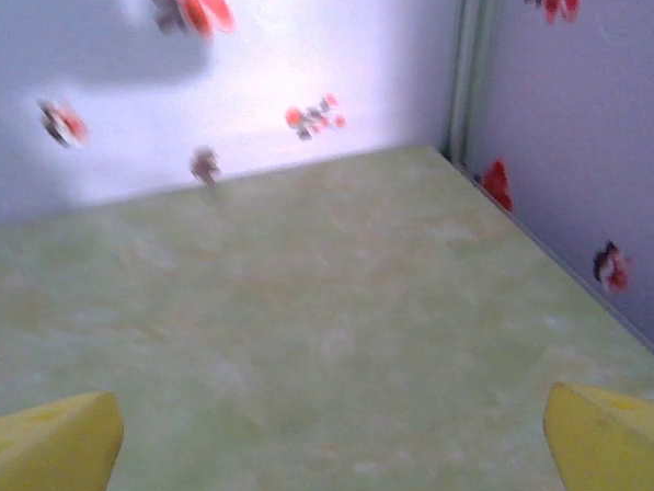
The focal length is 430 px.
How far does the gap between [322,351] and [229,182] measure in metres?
0.271

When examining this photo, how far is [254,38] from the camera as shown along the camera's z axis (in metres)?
0.432

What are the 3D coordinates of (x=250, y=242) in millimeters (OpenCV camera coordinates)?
(-74, -3, 411)

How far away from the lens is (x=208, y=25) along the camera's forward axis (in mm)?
414

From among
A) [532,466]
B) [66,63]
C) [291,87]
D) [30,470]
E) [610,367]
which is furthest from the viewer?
[291,87]

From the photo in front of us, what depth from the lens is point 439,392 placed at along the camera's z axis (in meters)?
0.276

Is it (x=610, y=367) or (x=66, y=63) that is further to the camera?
(x=66, y=63)

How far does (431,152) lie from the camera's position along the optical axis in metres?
0.527

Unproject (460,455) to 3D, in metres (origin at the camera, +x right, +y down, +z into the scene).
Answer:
(0.077, 0.120, 0.244)

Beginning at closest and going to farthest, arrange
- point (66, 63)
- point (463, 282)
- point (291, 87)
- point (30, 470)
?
1. point (30, 470)
2. point (463, 282)
3. point (66, 63)
4. point (291, 87)

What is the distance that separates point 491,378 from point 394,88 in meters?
0.352

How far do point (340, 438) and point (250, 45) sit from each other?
377 mm

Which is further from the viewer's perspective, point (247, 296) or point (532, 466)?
point (247, 296)

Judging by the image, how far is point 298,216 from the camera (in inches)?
17.28

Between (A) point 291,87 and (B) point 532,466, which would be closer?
(B) point 532,466

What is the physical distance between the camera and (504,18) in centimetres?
42.7

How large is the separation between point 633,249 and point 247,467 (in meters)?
0.336

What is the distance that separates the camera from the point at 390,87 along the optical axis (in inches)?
19.67

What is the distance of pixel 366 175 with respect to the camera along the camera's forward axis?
494mm

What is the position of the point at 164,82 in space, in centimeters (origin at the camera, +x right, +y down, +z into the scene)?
(-16.7, -16.7, 43.3)

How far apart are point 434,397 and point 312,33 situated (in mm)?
371

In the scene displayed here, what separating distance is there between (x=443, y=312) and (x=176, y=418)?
20.2 cm

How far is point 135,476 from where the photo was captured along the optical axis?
24.6 centimetres
